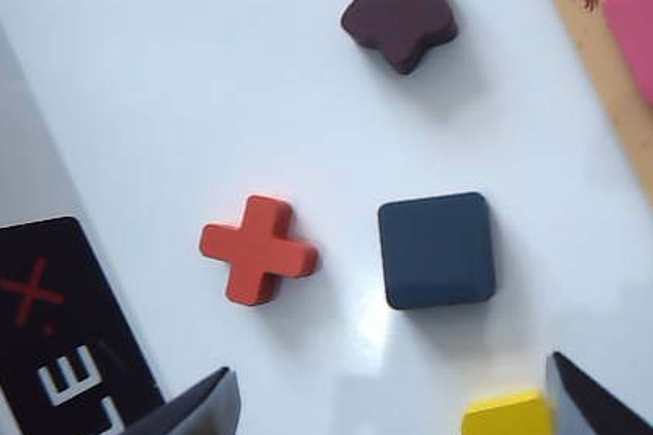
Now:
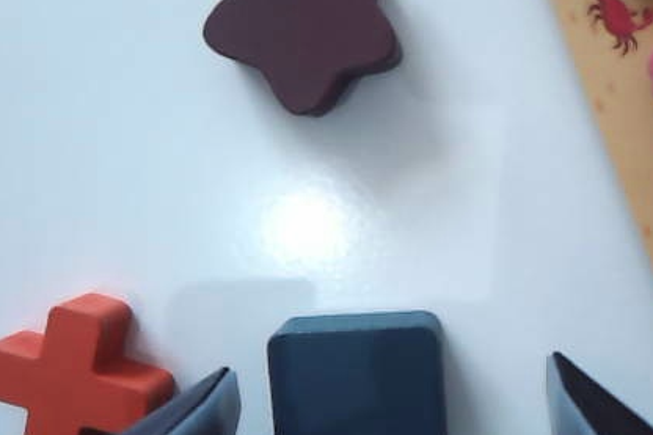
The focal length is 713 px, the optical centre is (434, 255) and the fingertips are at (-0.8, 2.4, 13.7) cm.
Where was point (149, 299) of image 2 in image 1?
[303, 200]
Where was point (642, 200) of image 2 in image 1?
[611, 101]
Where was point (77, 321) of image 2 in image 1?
[265, 203]
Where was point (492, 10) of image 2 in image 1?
out of view
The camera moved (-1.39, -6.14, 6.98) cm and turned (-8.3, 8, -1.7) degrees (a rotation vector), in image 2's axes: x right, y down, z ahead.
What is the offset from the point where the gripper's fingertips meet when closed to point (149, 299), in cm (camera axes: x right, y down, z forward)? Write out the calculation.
In image 1: (303, 200)
Lens distortion: small
Corrected for the turn = (303, 200) rotated by (8.3, -8, 1.7) degrees = (196, 84)
Parallax in y = 84 - 299 = -215 px
Pixels from centre = 84 - 255 = -171 px
Depth = (focal length · move down - pixels from centre · move ahead) / parallax = (713 · (-6.14) - (-171) · 6.98) / (-215) = (-4377.82 - (-1193.58)) / (-215) = -3184.24 / (-215) = 14.8 cm
Right of the camera = (x - centre x) · depth / focal length = (149 - 434) · 14.8 / 713 = -5.9 cm
Down from the camera = (y - centre y) · depth / focal length = (299 - 255) · 14.8 / 713 = 0.9 cm
From the fingertips = (right, down, depth) - fingertips = (-5.9, 0.9, 14.8) - (-0.8, 2.4, 13.7) = (-5.1, -1.5, 1.1) cm
Between the fingers? no
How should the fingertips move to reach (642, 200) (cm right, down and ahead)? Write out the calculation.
In image 1: (611, 101)
Lens distortion: small
Corrected for the turn = (611, 101) rotated by (8.3, -8, 1.7) degrees = (519, -2)
Parallax in y = -2 - 200 = -202 px
Pixels from centre = -2 - 255 = -257 px
Depth = (focal length · move down - pixels from centre · move ahead) / parallax = (713 · (-6.14) - (-257) · 6.98) / (-202) = (-4377.82 - (-1793.86)) / (-202) = -2583.96 / (-202) = 12.8 cm
Right of the camera = (x - centre x) · depth / focal length = (642 - 434) · 12.8 / 713 = 3.7 cm
Down from the camera = (y - centre y) · depth / focal length = (200 - 255) · 12.8 / 713 = -1.0 cm
From the fingertips = (right, down, depth) - fingertips = (3.7, -1.0, 12.8) - (-0.8, 2.4, 13.7) = (4.5, -3.4, -0.9) cm
Between the fingers? no
